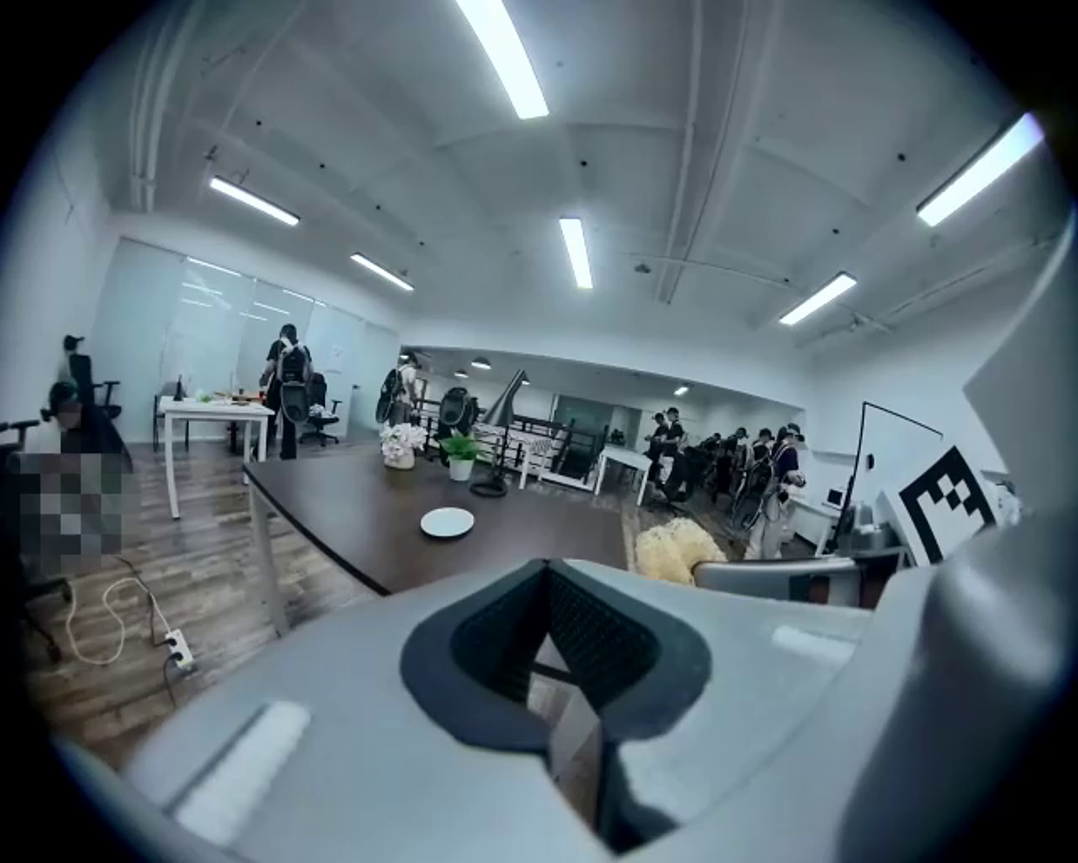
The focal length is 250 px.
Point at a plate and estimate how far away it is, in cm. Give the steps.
Location: (447, 525)
Edges: (420, 524), (474, 524)
Apparent span = 474 − 420 = 54 px
True span ≈ 13.8 cm
Distance = focal length × true span / apparent span = 250 × 13.8 / 54 = 63.9 cm
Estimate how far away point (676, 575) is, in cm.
14.5
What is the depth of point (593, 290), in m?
3.85
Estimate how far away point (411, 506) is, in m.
0.69
